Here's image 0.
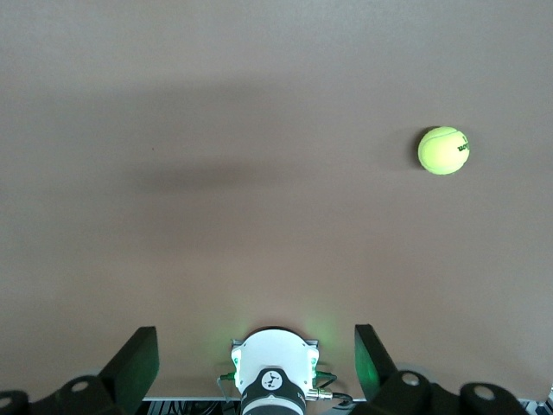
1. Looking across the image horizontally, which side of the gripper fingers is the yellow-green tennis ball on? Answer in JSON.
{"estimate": "right"}
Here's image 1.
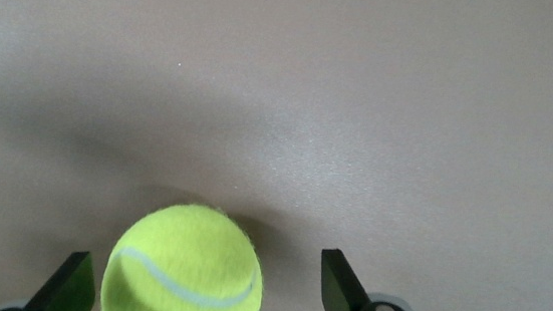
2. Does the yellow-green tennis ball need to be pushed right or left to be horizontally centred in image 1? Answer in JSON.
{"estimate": "right"}
